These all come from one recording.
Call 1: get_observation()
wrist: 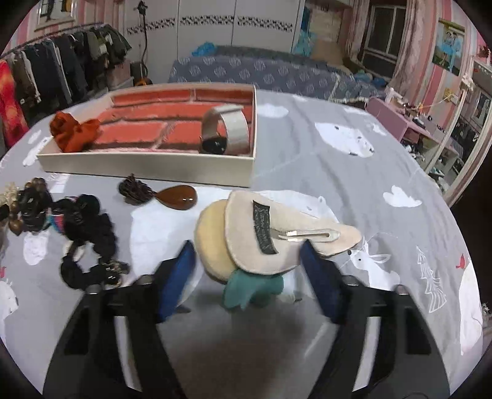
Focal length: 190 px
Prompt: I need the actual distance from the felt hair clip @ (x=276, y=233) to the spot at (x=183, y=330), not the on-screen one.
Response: 0.088 meters.

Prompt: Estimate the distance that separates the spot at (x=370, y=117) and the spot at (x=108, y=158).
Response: 0.524 meters.

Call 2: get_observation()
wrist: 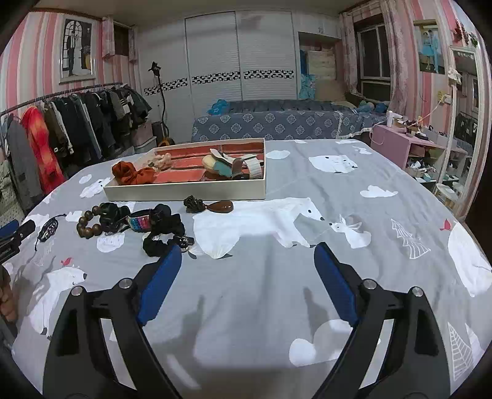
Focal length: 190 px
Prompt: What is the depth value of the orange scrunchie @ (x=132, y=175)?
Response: 0.342 meters.

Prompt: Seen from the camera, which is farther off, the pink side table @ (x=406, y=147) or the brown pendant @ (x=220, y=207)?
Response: The pink side table.

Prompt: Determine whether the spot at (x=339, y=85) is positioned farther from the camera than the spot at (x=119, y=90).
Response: Yes.

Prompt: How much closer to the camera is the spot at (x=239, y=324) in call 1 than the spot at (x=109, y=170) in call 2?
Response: 0.389 meters.

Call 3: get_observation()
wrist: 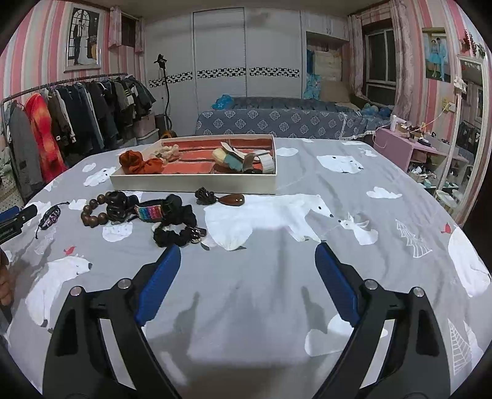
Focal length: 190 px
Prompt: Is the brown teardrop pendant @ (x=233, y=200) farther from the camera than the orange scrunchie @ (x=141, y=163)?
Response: No.

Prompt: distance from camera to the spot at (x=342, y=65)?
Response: 2.699 meters.

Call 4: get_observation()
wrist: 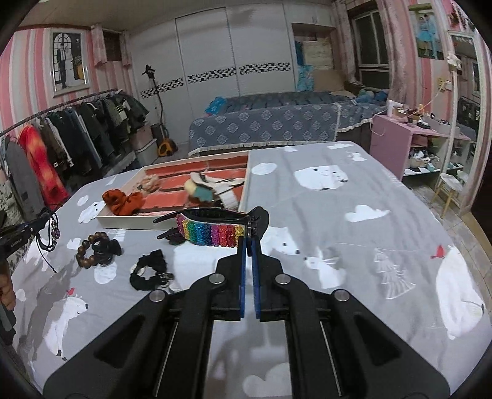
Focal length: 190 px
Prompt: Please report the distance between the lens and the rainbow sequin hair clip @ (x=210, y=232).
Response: 0.133 meters.

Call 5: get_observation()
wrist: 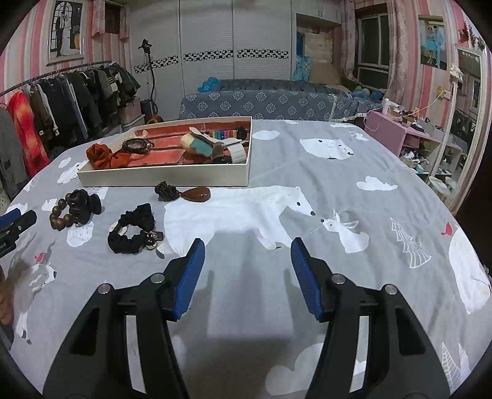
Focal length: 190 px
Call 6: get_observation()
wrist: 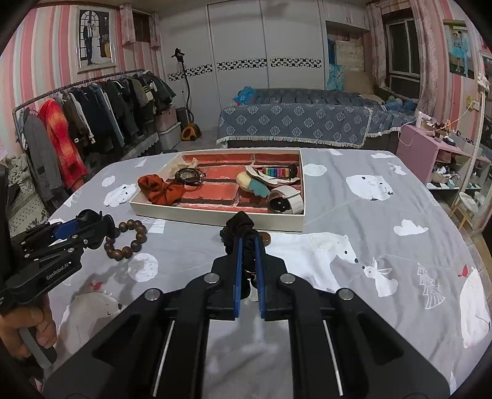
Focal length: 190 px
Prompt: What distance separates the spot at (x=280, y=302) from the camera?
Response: 0.064 meters.

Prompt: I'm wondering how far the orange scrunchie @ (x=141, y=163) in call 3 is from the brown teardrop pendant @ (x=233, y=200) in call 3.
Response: 0.217 meters.

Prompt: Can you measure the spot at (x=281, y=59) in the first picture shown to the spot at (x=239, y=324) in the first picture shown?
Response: 2.945 meters.

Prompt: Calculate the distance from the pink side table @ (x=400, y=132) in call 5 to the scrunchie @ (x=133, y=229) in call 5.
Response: 1.662 meters.

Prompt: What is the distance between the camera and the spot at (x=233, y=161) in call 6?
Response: 0.491 meters.

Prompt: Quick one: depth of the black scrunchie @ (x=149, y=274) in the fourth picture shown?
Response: 0.231 meters.

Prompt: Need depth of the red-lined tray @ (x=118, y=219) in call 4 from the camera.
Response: 0.313 meters.

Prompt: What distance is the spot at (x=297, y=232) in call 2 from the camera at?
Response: 0.219 meters.

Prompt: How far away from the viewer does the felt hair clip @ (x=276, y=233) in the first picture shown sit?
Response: 0.119 meters.

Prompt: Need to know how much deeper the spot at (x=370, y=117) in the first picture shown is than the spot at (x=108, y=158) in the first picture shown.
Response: 0.215 meters.

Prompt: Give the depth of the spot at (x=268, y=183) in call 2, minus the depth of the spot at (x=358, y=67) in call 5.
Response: -1.990 meters.

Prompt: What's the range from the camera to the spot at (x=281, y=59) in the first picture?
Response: 2.173 meters.

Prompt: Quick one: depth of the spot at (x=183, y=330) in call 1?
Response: 0.090 meters.

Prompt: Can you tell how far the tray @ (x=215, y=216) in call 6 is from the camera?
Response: 0.293 meters.

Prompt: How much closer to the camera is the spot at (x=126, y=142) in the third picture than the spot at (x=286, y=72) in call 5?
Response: 0.714 meters.

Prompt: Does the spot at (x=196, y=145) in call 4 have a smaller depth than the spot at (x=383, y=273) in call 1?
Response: No.

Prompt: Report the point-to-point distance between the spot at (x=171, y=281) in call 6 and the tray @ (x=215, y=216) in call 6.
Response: 0.121 meters.

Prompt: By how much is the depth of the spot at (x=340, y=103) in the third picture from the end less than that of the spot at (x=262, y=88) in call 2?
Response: 1.531 meters.

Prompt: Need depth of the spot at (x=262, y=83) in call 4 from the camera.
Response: 2.925 meters.

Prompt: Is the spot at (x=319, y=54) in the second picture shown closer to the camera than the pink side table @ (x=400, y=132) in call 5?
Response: No.

